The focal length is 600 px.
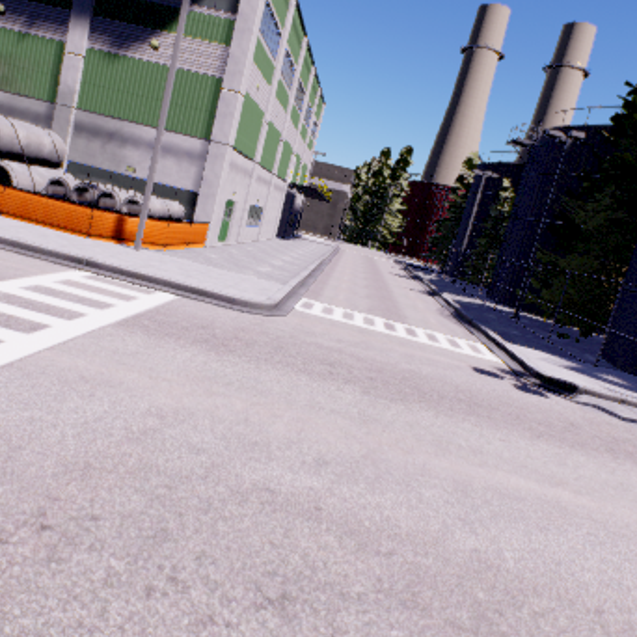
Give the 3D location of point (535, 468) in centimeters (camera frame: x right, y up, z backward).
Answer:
(328, -227, -927)

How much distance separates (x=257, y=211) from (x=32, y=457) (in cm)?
3881

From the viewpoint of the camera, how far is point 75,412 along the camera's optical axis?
22.6 feet

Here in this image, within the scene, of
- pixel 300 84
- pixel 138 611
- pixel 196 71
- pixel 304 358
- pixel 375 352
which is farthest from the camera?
pixel 300 84

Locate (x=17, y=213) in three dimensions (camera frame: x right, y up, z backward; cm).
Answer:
(-1064, 372, -2047)

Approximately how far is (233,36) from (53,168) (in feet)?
35.1

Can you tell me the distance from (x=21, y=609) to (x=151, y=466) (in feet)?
7.77

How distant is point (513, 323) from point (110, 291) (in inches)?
873

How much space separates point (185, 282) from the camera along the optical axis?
16351 millimetres

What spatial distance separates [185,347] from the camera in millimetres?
10899

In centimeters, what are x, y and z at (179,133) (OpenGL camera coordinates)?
(-680, 902, -2858)

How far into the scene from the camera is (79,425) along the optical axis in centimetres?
658

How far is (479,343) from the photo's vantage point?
21.1 m

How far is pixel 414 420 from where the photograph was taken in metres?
10.1

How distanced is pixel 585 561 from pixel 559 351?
60.7 ft

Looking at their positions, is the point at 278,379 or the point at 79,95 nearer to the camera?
the point at 278,379

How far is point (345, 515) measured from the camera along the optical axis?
6.19m

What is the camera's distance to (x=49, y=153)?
26923 mm

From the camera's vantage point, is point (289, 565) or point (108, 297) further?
point (108, 297)

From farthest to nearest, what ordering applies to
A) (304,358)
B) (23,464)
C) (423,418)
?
(304,358), (423,418), (23,464)

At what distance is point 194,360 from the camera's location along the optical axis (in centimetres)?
1023

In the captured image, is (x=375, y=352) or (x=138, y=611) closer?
(x=138, y=611)

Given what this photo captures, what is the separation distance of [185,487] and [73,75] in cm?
2852
